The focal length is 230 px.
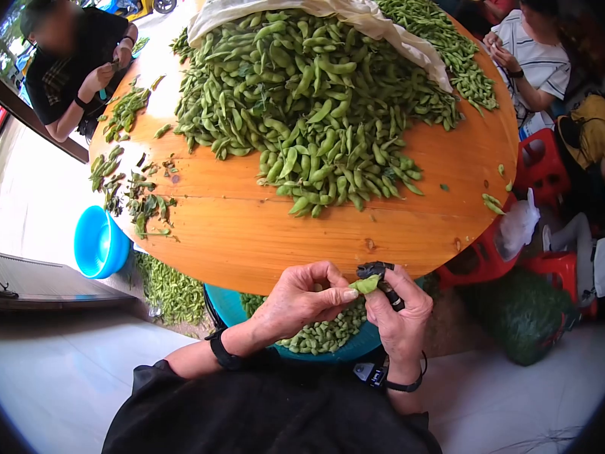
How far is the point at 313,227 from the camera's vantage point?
331mm

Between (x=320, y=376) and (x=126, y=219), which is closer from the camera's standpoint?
(x=320, y=376)

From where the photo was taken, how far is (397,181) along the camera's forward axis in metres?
0.34

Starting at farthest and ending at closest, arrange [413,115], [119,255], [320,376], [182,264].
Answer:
[119,255], [413,115], [182,264], [320,376]

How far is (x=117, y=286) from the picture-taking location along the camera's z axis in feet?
3.31

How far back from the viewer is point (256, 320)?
24.6 cm

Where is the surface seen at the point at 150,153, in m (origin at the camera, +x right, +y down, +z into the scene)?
(-0.290, -0.137, 0.357)

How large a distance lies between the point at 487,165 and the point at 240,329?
1.702 feet

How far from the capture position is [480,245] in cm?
66.2

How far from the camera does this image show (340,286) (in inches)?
10.52

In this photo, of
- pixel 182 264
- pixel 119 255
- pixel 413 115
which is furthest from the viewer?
pixel 119 255

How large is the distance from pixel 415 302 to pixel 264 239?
0.706 feet

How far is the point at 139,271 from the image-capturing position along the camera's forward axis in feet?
3.36

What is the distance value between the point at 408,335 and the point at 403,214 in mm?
185

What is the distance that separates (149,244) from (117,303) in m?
0.94

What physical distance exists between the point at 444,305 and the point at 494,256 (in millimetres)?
541

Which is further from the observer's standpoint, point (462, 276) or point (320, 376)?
point (462, 276)

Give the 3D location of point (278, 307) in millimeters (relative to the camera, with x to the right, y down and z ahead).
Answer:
(-26, 88, 243)

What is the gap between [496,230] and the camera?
610 millimetres

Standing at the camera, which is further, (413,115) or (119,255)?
(119,255)

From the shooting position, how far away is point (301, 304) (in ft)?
0.79

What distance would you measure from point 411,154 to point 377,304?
0.26 metres

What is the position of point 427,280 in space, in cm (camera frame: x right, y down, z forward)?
(64.8, 28.2, 105.4)
